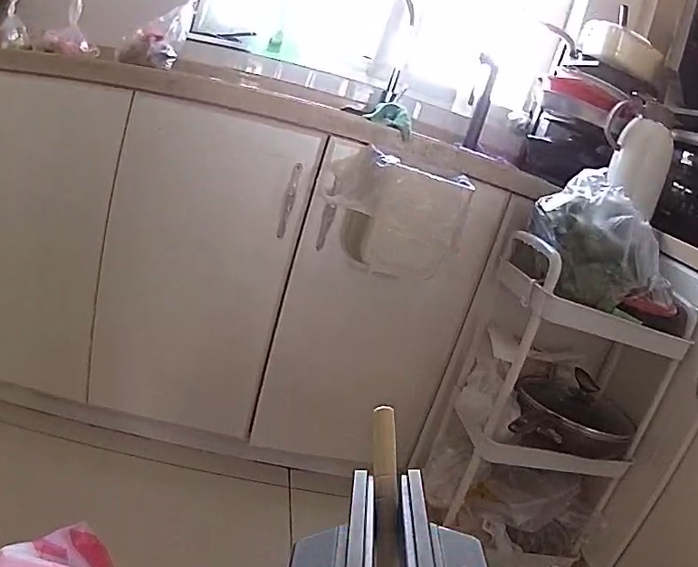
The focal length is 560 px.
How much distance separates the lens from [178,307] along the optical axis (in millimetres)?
1062

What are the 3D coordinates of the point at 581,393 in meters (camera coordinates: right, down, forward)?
(0.462, 0.212, 1.023)

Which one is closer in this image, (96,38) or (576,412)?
(576,412)

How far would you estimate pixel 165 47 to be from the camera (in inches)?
46.64

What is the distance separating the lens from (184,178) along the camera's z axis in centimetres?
98.8

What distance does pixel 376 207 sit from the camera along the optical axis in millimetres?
903

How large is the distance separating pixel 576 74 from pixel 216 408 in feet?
3.834

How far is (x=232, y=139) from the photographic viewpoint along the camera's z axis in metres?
0.978

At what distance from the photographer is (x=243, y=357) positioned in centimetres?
110.6

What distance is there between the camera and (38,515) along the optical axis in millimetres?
860

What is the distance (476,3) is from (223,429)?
1356 mm

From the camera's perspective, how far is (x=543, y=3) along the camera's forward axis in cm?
148.7

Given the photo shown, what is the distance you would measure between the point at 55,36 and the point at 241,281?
730 mm

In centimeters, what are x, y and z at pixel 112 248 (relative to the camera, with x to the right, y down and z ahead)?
(-45.7, -7.7, 101.2)

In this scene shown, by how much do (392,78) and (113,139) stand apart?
0.729 metres

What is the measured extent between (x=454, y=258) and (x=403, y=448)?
44.7 cm

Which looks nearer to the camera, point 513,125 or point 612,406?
point 612,406

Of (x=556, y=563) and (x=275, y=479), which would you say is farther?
(x=275, y=479)

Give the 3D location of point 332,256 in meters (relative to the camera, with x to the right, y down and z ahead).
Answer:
(-0.031, -0.052, 1.054)

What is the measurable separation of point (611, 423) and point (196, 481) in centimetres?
86.6

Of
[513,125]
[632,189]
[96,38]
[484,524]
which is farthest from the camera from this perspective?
[513,125]

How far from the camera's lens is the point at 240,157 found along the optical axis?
98.9 centimetres

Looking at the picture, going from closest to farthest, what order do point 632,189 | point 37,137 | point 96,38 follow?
point 37,137
point 632,189
point 96,38
